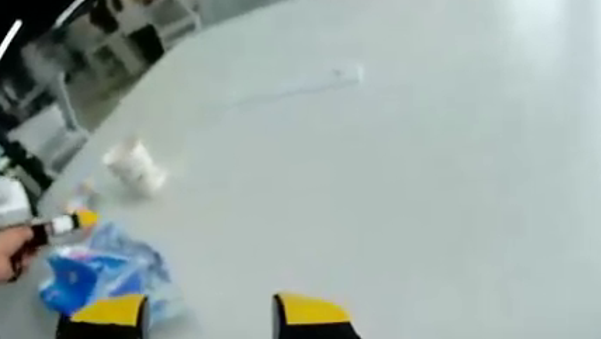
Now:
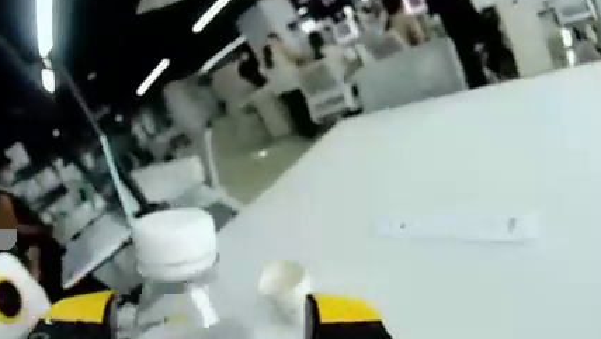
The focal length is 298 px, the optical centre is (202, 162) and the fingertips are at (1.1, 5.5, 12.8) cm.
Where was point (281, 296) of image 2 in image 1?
[123, 163]
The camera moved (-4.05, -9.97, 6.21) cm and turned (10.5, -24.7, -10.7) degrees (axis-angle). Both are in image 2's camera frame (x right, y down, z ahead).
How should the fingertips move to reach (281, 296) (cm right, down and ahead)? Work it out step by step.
Match in image 1: (123, 163)
Lens distortion: too large to triangulate
Estimated depth ≈ 34.2 cm
Right of the camera ≈ 10.0 cm
Down from the camera ≈ 17.0 cm
From the fingertips = (right, down, depth) - fingertips = (10.0, 17.0, 34.2) - (1.1, 5.5, 12.8) = (8.9, 11.5, 21.4) cm
If I closed now, would that point be between the fingertips? no
